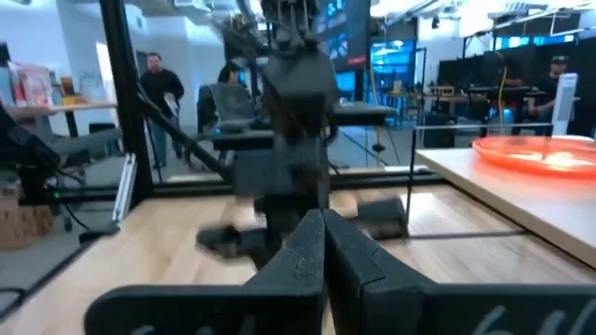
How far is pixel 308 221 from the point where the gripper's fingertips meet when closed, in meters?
0.02

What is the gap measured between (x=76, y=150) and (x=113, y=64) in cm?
193.1

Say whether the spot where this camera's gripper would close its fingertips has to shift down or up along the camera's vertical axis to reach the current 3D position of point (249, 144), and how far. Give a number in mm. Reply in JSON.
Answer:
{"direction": "up", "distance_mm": 115}

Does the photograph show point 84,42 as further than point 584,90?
Yes

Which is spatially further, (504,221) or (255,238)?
(504,221)

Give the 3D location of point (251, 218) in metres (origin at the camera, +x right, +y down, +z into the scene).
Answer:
(-0.084, 0.094, 0.580)

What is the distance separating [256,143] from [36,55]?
382.6 cm

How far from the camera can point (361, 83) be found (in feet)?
4.45

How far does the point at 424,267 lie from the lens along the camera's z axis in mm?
411

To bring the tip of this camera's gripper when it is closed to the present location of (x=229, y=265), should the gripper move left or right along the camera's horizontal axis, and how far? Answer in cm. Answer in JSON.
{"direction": "left", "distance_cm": 10.5}

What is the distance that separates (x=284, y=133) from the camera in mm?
247

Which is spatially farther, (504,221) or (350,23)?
(350,23)

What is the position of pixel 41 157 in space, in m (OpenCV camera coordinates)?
(-0.558, -0.026, 0.654)

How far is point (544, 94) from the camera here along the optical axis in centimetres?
344.8

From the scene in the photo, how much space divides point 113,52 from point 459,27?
201.29 inches

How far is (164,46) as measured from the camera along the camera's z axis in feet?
14.97

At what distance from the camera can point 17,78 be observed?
7.446ft

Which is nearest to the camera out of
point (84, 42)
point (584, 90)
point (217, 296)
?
point (217, 296)

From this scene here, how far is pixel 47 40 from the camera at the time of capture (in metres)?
3.49

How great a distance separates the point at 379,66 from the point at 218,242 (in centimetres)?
509.2

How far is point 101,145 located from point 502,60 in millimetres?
4393

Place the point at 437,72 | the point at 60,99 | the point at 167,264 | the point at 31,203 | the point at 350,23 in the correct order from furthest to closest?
1. the point at 437,72
2. the point at 60,99
3. the point at 350,23
4. the point at 31,203
5. the point at 167,264

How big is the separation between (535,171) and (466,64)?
454.5 cm

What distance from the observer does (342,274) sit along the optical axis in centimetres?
7.6

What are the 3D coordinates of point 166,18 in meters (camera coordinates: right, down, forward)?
(-1.939, -2.269, 4.471)

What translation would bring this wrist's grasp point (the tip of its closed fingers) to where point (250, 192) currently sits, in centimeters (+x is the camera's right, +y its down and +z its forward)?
(-4.4, -0.2, 11.1)

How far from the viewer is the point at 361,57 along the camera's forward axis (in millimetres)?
1096
